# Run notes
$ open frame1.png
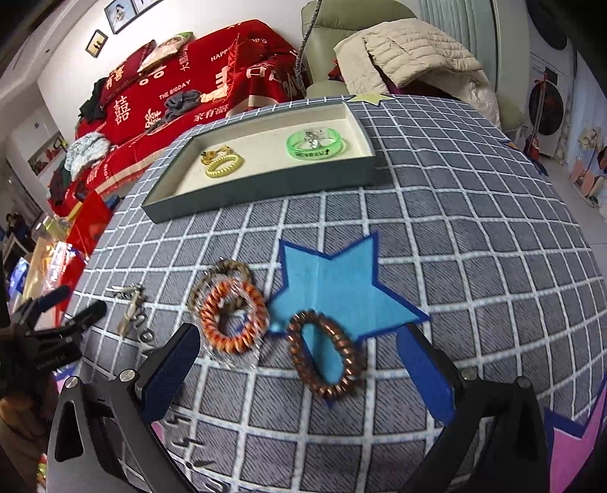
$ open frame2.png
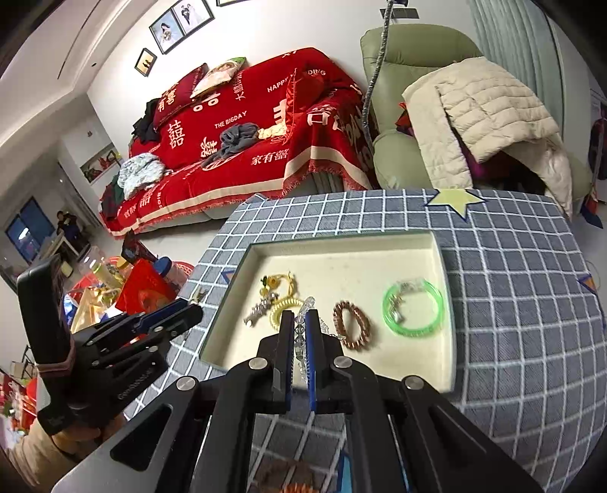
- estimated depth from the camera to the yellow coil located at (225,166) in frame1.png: 312mm.
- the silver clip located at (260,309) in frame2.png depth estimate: 314mm.
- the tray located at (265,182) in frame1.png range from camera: 227mm.
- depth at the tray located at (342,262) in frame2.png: 334mm.
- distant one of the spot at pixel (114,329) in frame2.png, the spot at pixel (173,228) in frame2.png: The spot at pixel (173,228) in frame2.png.
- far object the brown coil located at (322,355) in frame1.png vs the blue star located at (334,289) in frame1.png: The blue star.
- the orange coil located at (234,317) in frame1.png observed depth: 173mm.
